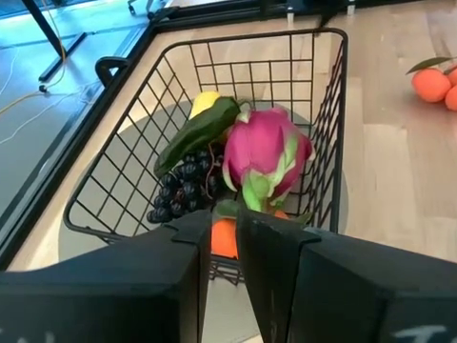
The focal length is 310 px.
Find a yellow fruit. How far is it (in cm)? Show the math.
Pixel: (205, 98)
Opposite edges: (192, 107), (218, 92)
Size in the image = sqrt((218 - 192)**2 + (107 - 92)**2) = 30 px
Physical size ~ 4.2 cm
Depth = focal length * physical size / size in the image = 310 * 4.2 / 30 = 43.4 cm
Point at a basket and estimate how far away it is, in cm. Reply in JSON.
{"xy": [122, 190], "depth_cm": 46.6}
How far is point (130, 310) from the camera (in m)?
0.037
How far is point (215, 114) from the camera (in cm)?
36.3
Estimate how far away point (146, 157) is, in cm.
50.0
